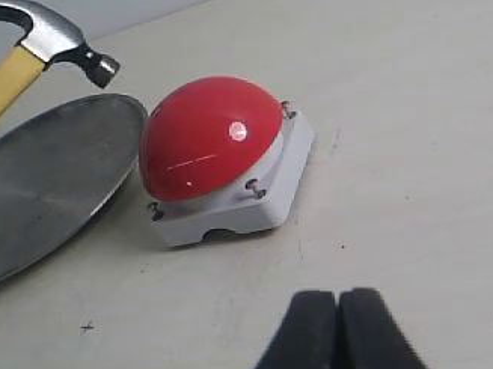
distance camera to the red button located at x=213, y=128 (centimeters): 41.0
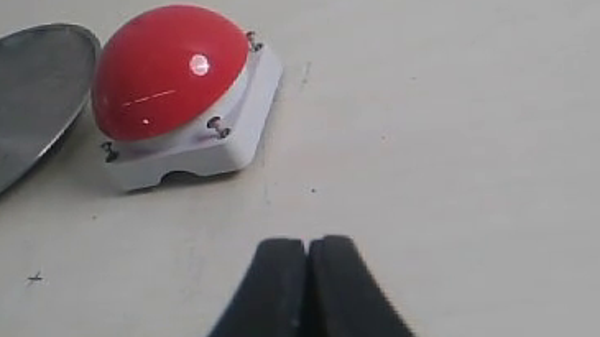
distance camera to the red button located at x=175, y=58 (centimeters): 41.1
